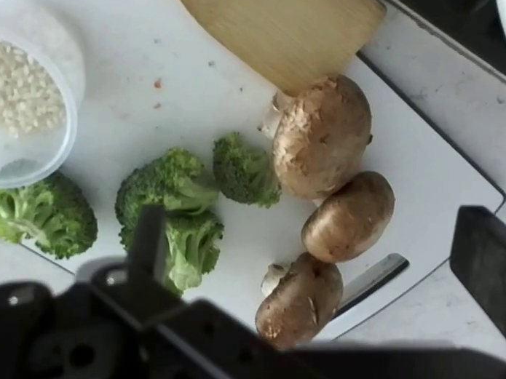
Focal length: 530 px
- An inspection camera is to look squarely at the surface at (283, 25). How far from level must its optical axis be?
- Approx. 88 degrees
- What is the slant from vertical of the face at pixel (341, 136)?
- Approx. 60 degrees
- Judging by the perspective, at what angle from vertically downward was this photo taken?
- Approx. 35 degrees
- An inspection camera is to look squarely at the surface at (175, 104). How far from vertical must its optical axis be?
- Approx. 1 degree
